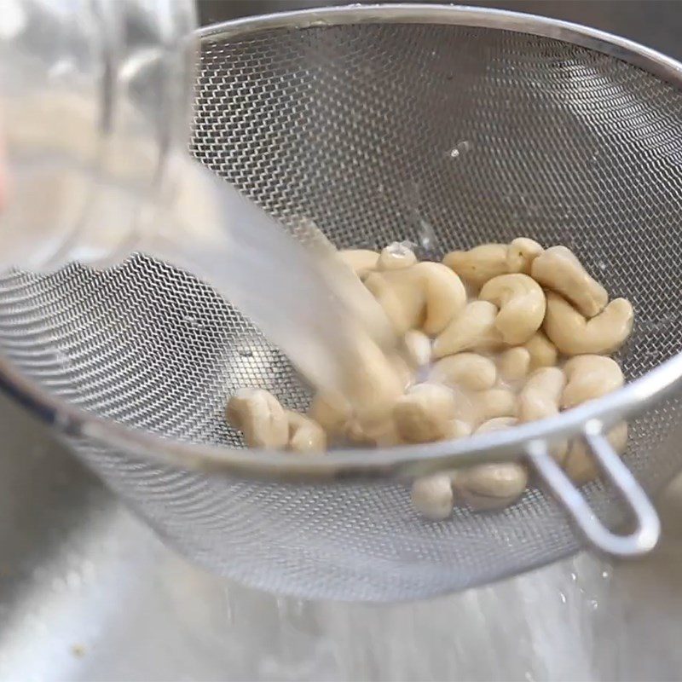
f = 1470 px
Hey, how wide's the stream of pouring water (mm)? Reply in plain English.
Around 29 millimeters across.

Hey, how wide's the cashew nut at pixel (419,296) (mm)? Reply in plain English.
Around 18 millimeters across.

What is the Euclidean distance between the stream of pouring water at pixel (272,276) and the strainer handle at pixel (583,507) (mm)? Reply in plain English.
approx 106 millimeters

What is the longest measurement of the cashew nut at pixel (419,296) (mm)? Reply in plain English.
I make the cashew nut at pixel (419,296) about 28 millimeters.

